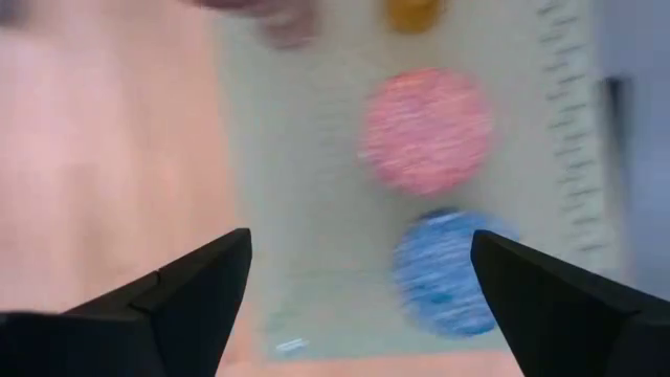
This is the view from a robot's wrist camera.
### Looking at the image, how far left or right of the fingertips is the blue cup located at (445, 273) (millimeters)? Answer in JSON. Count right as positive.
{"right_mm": 55}

